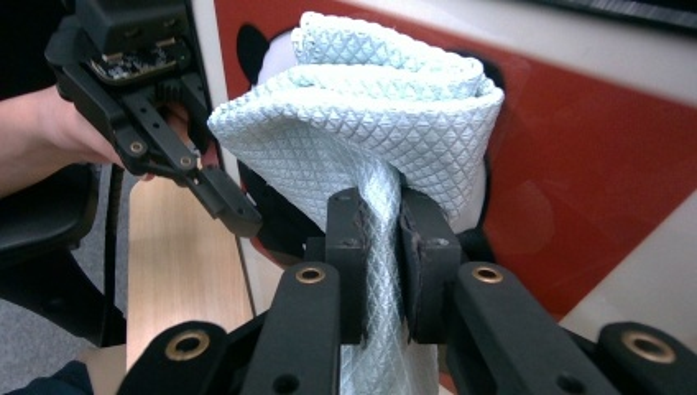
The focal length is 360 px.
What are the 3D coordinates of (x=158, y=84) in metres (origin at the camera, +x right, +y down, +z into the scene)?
(-0.101, -0.061, 0.192)

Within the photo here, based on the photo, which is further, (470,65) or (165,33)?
(165,33)

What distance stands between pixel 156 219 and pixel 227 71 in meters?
0.33

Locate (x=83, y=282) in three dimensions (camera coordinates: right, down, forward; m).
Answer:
(-0.300, 0.096, 0.404)

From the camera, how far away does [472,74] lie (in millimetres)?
68

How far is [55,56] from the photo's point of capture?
0.543 feet

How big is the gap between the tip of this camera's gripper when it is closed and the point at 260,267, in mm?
124

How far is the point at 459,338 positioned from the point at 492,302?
0.043 ft

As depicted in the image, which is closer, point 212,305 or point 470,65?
point 470,65

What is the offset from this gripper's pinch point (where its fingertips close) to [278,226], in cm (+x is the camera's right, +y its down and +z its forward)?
(-4.2, 0.6, 6.3)

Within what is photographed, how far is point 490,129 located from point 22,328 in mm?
1437

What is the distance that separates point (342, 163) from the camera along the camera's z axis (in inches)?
3.71

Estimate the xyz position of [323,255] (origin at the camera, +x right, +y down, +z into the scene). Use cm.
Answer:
(-0.5, 1.3, 8.3)

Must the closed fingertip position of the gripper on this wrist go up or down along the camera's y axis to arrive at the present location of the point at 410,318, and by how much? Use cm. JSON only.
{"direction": "down", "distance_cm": 1.9}

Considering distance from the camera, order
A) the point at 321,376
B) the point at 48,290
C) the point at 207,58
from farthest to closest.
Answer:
the point at 48,290 > the point at 207,58 > the point at 321,376

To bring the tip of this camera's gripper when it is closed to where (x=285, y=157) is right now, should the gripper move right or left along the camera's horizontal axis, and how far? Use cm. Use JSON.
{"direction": "left", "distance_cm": 2.6}

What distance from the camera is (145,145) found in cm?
17.5

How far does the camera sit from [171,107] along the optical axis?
0.690ft

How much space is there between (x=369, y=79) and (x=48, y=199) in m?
0.35

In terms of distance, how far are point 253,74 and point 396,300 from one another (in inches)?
3.79

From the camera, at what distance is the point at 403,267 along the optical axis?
0.09m

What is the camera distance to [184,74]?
0.646 ft

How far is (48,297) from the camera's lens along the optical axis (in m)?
0.38

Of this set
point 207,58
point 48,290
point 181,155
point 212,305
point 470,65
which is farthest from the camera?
point 48,290

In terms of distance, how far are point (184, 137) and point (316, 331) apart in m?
0.20

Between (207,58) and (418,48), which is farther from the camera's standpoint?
(207,58)

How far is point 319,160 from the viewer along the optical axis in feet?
0.32
